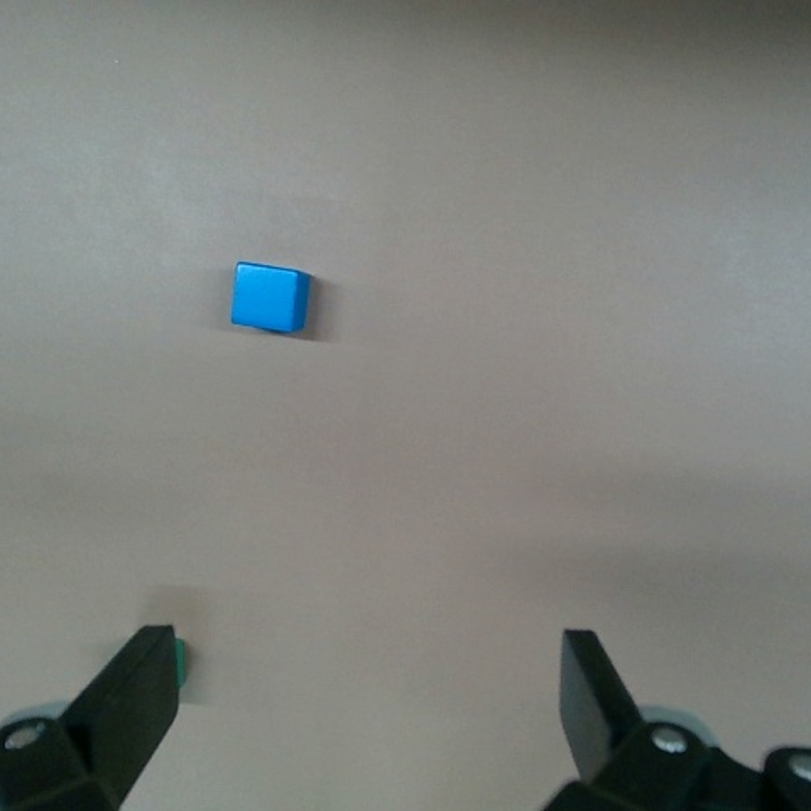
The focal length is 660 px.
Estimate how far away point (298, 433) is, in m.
0.576
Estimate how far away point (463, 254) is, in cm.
54.9
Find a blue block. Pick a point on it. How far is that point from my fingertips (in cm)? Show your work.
Where the fingertips would meet: at (376, 646), depth ≈ 16.4 cm
Blue block: at (271, 296), depth ≈ 52.1 cm
Ahead = object depth - fingertip depth = 52.1 - 16.4 = 35.7 cm
Right of the fingertips ≈ -10.8 cm
Down from the fingertips ≈ -14.9 cm
Straight-line distance = √(ahead² + right² + down²) = √(35.7² + (-10.8)² + (-14.9)²) = 40.2 cm
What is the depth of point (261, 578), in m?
0.597
